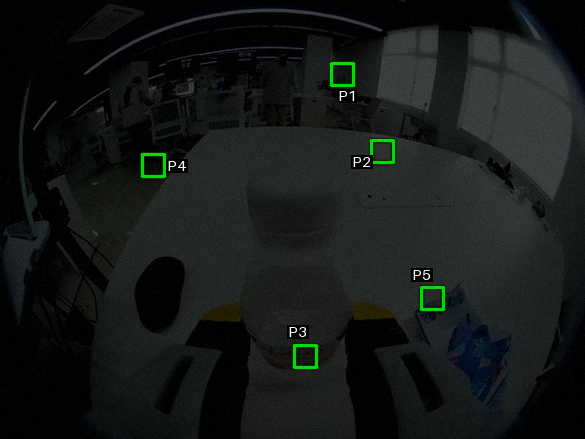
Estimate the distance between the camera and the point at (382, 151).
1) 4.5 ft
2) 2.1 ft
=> 2
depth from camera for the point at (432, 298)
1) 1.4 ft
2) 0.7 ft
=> 2
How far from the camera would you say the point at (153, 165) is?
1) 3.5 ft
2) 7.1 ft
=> 2
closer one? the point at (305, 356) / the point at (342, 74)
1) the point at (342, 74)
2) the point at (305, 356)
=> 2
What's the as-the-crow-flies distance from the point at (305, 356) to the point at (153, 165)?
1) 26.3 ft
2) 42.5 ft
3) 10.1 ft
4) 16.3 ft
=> 3
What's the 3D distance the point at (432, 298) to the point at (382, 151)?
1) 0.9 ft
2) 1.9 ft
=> 2
